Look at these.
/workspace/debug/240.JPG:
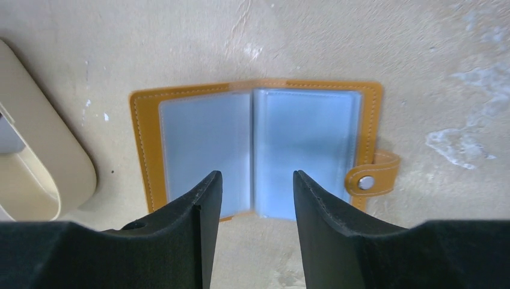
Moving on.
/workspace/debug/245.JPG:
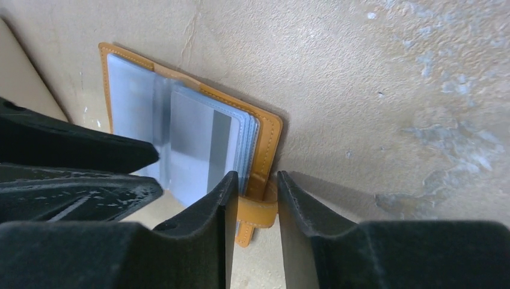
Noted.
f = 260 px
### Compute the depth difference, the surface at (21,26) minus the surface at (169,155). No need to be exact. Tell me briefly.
Depth difference is 8 cm.

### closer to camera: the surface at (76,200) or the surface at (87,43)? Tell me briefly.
I'd say the surface at (76,200).

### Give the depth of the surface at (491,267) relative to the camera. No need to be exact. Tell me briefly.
Around 3 cm.

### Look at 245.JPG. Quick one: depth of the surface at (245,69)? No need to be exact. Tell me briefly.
Somewhere near 14 cm.

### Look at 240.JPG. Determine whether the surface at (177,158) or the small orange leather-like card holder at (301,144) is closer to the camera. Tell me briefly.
The surface at (177,158), I think.

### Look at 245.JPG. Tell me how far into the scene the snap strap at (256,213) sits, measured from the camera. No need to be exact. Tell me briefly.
The snap strap at (256,213) sits about 15 cm away.

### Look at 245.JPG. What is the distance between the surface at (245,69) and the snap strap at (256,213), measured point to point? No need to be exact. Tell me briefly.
8 cm or so.

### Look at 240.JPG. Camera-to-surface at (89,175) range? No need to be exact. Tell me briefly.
That's 25 cm.

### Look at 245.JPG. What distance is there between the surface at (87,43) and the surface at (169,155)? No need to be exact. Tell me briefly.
~12 cm

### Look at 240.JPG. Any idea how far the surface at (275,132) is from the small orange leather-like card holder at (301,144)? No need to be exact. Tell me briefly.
About 2 cm, straight-line.

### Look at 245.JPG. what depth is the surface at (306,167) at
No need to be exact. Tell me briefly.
14 cm, roughly.

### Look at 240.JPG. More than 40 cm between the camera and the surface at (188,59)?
No

